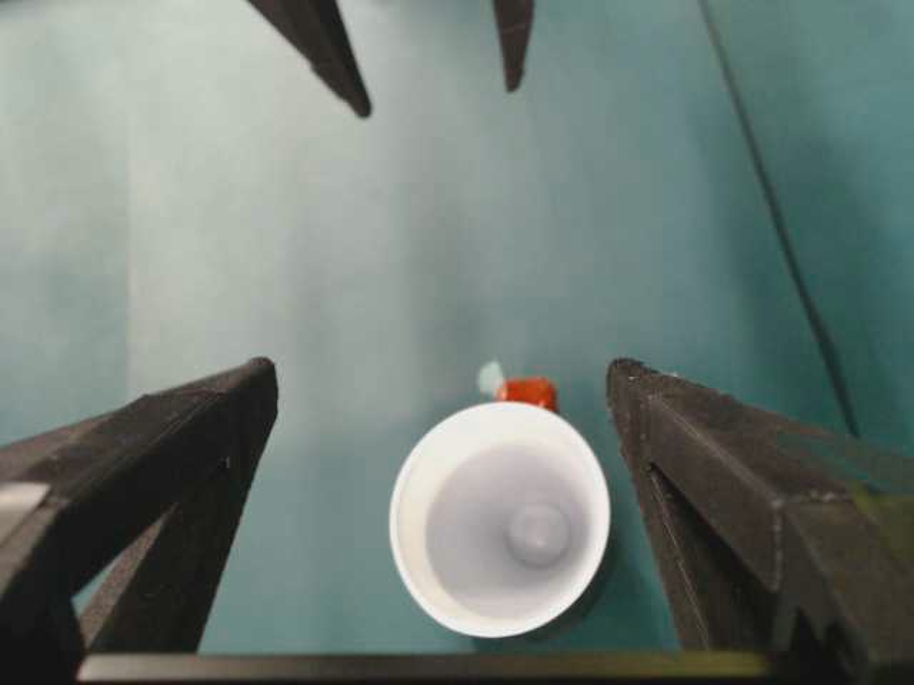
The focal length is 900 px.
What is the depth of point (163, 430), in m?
0.084
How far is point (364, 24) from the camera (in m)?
0.533
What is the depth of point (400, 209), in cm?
47.7
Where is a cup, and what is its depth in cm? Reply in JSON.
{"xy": [500, 518], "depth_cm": 38.7}
